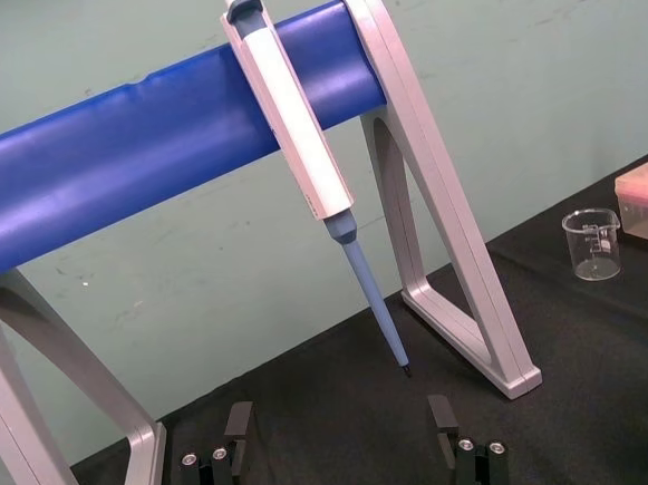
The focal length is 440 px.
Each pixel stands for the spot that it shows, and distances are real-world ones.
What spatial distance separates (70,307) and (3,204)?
473 mm

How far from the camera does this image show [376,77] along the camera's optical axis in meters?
0.262

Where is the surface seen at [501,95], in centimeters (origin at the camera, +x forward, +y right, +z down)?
(77.0, 30.9, -25.7)

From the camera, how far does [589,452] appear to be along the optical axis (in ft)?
0.754

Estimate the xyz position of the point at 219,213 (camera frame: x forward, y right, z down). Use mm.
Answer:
(677, -160, -44)

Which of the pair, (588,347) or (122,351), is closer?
(588,347)

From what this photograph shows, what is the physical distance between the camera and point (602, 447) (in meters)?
0.229

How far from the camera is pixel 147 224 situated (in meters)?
0.649

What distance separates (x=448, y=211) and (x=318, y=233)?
467mm

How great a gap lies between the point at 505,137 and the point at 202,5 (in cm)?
54.6

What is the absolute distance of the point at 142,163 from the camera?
0.811 feet

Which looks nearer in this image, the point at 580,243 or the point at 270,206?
the point at 580,243

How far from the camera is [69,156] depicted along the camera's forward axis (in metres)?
0.242

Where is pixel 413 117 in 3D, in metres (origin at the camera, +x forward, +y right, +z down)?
(0.262, 0.053, -0.074)

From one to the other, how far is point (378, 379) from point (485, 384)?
0.276ft

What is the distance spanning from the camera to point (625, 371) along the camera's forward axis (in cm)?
26.1

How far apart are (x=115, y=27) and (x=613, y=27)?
84.0 cm

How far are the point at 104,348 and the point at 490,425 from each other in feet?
1.996

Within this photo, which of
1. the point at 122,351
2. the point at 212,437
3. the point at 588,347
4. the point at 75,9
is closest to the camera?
the point at 588,347

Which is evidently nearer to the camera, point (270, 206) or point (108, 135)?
point (108, 135)

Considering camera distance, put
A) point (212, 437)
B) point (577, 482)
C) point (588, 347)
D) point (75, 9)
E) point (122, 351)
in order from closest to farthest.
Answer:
point (577, 482) → point (588, 347) → point (212, 437) → point (75, 9) → point (122, 351)

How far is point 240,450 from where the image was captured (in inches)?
5.91

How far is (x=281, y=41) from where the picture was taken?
0.249 m
